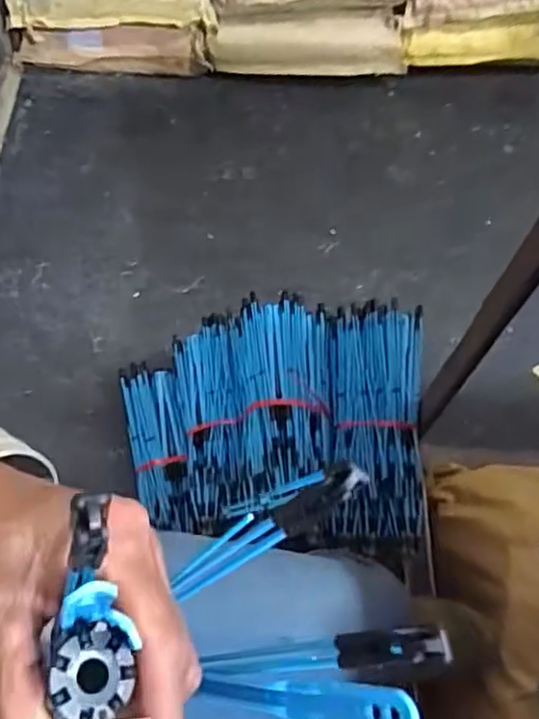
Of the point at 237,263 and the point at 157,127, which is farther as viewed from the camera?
the point at 157,127

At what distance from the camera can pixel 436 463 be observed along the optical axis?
0.910 metres

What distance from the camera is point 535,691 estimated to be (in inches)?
29.13

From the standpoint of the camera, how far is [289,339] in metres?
0.837

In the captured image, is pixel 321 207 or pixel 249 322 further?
pixel 321 207

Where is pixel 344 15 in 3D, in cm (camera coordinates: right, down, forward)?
(14.4, -69.4, 129.3)

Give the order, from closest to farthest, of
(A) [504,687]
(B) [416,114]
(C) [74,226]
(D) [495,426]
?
(A) [504,687] → (D) [495,426] → (C) [74,226] → (B) [416,114]

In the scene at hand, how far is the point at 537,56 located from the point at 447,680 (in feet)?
4.117

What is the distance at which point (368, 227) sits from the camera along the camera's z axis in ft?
4.023

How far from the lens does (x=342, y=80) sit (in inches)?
54.02

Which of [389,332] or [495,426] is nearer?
[389,332]

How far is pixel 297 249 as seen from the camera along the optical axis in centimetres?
121.5

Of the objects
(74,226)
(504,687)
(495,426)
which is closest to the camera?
(504,687)

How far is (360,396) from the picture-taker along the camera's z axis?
797mm

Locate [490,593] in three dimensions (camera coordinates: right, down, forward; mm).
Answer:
(264, 284, 801)

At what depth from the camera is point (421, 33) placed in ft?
4.338

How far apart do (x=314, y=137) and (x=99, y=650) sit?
1.322 metres

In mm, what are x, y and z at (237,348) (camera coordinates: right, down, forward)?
(-48, -15, 878)

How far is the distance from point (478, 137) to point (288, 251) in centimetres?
51.1

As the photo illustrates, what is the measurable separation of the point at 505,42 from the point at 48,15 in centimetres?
93.9

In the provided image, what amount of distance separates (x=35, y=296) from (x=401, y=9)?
91.4cm

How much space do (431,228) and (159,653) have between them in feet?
3.698

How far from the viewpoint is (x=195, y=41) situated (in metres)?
1.309
